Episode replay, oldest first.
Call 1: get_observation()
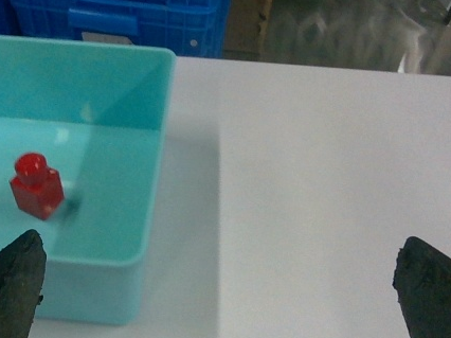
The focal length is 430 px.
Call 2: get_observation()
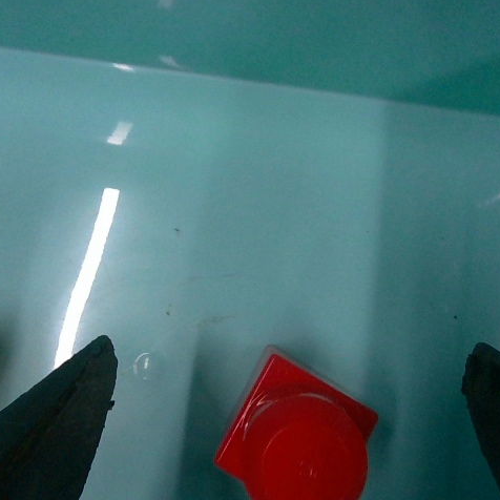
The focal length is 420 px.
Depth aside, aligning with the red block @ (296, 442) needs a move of 0.001 m to the right and 0.005 m down.
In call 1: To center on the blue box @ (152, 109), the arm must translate left.
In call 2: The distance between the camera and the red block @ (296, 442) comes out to 0.086 m.
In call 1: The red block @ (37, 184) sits 0.284 m from the gripper's fingertips.
